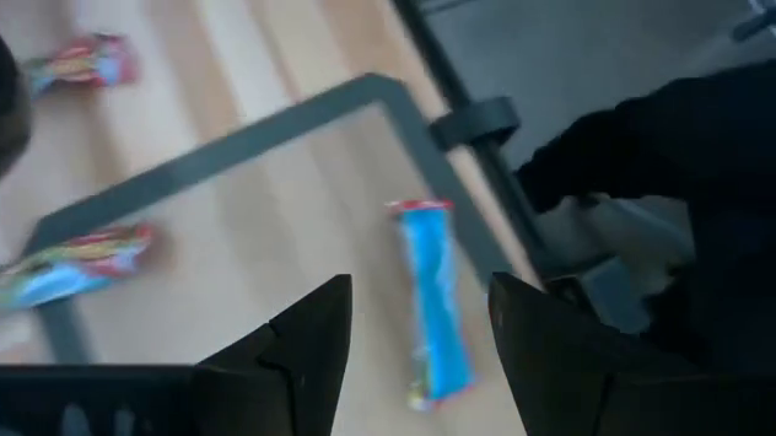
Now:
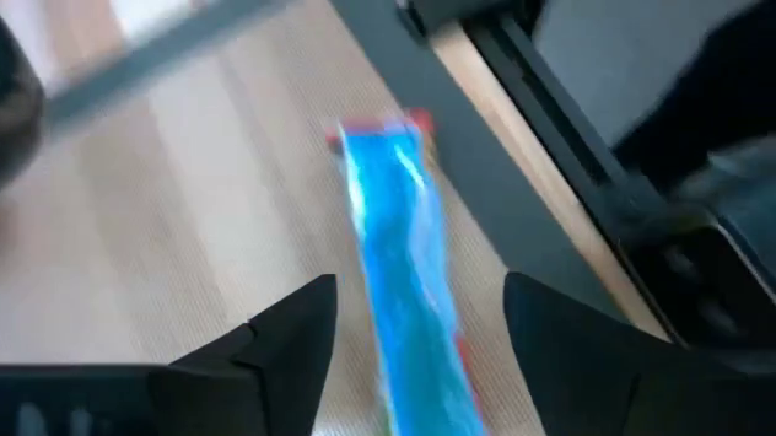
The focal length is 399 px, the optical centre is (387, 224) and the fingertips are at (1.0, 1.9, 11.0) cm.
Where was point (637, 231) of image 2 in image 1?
[555, 276]
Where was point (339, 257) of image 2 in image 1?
[395, 285]
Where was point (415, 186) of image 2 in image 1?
[441, 243]
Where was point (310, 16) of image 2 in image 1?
[374, 129]
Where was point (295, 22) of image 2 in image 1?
[364, 131]
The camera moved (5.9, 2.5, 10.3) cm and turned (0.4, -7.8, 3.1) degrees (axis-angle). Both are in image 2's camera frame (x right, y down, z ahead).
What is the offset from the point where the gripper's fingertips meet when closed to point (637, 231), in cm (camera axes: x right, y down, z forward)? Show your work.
Same point in image 1: (555, 276)
Lens distortion: small
With the camera's turn undone = (555, 276) rotated by (-0.4, 7.8, -3.1) degrees = (626, 271)
Disparity in y = 271 - 231 = 40 px
Pixels from centre = 271 - 224 = 47 px
Depth = (focal length * move down - pixels from centre * move ahead) / disparity = (399 * 2.5 - 47 * 10.3) / 40 = (997.5 - 484.1) / 40 = 513.4 / 40 = 12.8 cm
Right of the camera = (x - centre x) * depth / focal length = (637 - 387) * 12.8 / 399 = 8.0 cm
Down from the camera = (y - centre y) * depth / focal length = (231 - 224) * 12.8 / 399 = 0.2 cm
From the fingertips = (right, down, depth) - fingertips = (8.0, 0.2, 12.8) - (1.0, 1.9, 11.0) = (7.0, -1.7, 1.8) cm
Between the fingers? no
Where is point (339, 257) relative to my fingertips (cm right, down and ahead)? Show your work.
Same point in image 1: (395, 285)
Lens distortion: small
With the camera's turn undone = (395, 285) rotated by (-0.4, 7.8, -3.1) degrees = (453, 287)
Disparity in x = 453 - 339 = 114 px
Pixels from centre = 453 - 387 = 66 px
Depth = (focal length * move right - pixels from centre * move ahead) / disparity = (399 * 5.9 - 66 * 10.3) / 114 = (2354.1 - 679.8) / 114 = 1674.3 / 114 = 14.7 cm
Right of the camera = (x - centre x) * depth / focal length = (339 - 387) * 14.7 / 399 = -1.8 cm
Down from the camera = (y - centre y) * depth / focal length = (257 - 224) * 14.7 / 399 = 1.2 cm
From the fingertips = (right, down, depth) - fingertips = (-1.8, 1.2, 14.7) - (1.0, 1.9, 11.0) = (-2.8, -0.7, 3.7) cm
Between the fingers? no
